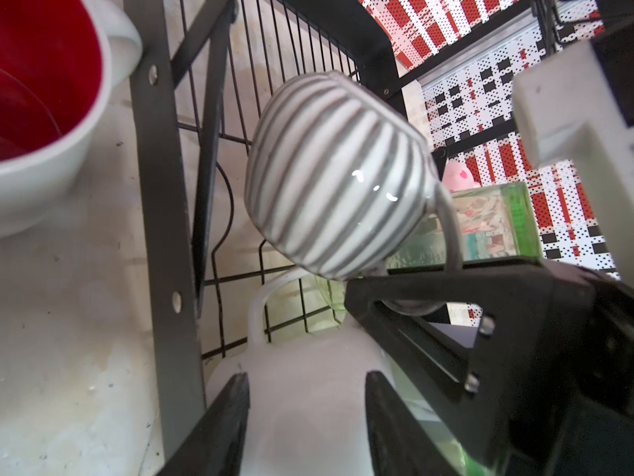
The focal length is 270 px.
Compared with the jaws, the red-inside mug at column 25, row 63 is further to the left in the image.
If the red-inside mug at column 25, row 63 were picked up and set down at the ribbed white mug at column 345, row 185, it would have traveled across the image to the right.
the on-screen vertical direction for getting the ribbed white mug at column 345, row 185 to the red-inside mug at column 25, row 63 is up
